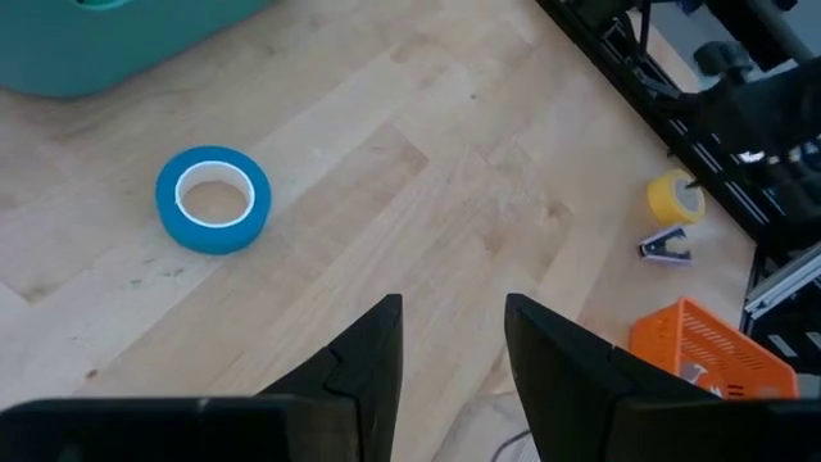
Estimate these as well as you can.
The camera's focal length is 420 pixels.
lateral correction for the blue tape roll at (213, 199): left
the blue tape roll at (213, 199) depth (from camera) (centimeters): 26.4
